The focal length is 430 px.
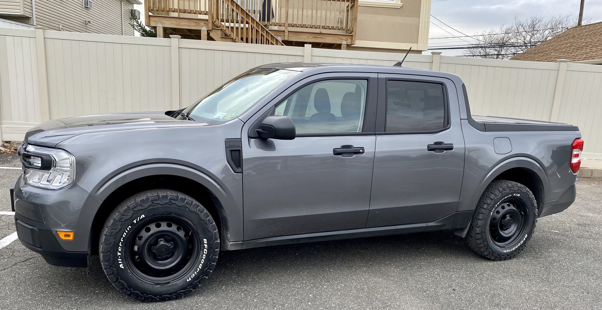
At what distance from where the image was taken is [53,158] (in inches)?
112

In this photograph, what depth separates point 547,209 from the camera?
4.40 meters

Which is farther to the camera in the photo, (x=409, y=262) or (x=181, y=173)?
(x=409, y=262)

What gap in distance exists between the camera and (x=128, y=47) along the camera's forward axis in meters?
8.50

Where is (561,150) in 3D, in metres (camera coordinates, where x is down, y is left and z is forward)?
(-0.04, -2.64, 4.35)

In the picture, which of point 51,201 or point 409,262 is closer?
point 51,201

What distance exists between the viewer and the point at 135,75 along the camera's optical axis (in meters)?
8.59

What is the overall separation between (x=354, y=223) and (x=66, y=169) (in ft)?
7.26

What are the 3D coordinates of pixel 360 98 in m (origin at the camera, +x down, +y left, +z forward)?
(-0.48, -0.51, 3.70)

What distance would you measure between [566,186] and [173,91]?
6922 millimetres

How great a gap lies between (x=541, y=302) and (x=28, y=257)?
433cm

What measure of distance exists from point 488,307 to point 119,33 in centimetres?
2780

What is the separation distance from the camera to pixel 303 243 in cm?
456

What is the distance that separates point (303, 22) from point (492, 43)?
3460 cm

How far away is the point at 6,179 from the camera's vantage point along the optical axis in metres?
6.49

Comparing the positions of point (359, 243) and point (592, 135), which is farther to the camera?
point (592, 135)

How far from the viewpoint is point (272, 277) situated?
368 cm

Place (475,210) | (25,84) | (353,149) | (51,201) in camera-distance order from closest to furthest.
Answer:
1. (51,201)
2. (353,149)
3. (475,210)
4. (25,84)

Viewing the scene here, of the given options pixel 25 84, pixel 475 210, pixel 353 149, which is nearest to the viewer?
pixel 353 149

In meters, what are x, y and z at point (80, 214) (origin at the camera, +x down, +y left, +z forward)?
(0.39, 1.44, 2.85)

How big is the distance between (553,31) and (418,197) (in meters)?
44.8

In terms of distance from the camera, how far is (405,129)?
3.79m

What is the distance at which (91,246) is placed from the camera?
3.04 metres
